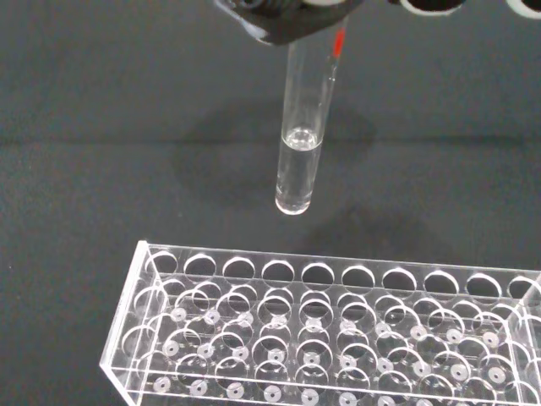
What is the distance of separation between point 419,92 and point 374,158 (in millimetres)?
103

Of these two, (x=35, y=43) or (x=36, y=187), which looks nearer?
(x=36, y=187)

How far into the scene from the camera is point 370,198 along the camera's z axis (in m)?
0.428

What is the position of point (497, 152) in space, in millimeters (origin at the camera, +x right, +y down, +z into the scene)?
(197, -45, 458)

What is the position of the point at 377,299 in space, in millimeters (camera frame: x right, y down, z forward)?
(68, 63, 339)

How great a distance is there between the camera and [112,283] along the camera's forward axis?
38.2 centimetres

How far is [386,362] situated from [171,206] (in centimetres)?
20.7

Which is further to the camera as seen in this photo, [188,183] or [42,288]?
[188,183]

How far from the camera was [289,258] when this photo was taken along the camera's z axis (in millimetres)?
314

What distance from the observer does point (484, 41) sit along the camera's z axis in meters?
0.558

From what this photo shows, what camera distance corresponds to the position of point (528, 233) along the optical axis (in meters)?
0.404

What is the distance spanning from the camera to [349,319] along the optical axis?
34.5cm

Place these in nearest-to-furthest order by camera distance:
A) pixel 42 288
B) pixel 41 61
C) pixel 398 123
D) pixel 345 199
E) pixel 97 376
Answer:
pixel 97 376
pixel 42 288
pixel 345 199
pixel 398 123
pixel 41 61

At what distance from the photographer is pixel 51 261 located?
0.395m

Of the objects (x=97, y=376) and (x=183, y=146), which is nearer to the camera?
(x=97, y=376)

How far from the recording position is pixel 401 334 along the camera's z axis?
34.1cm

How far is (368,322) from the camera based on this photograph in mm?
343

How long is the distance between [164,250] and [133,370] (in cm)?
7.3

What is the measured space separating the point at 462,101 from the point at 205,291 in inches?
12.31

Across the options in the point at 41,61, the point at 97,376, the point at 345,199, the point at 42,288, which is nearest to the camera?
the point at 97,376

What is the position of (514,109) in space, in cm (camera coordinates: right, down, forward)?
(22.8, -8.9, 49.3)

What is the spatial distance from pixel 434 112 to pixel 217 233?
24.0 centimetres
